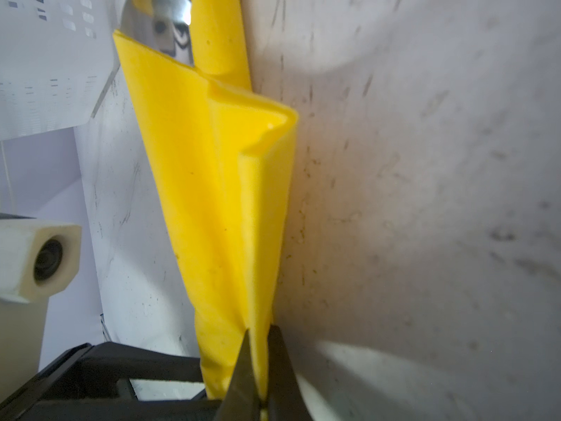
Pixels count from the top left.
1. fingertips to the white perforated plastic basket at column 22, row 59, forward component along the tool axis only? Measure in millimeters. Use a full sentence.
Depth-wise, along the approach, the white perforated plastic basket at column 22, row 59 lies in front of the fingers by 128 millimeters.
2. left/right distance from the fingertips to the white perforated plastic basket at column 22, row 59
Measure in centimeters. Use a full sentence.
The left/right gap between the gripper fingers and the white perforated plastic basket at column 22, row 59 measures 16.2 centimeters to the left.
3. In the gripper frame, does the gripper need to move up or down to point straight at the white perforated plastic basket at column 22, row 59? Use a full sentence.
To aim directly at the white perforated plastic basket at column 22, row 59, the end effector must shift, in its own frame, up.
